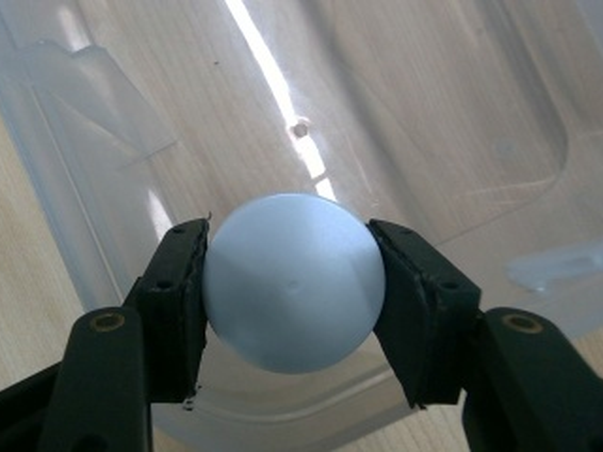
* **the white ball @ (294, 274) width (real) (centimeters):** 3.8
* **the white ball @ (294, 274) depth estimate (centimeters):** 8.3
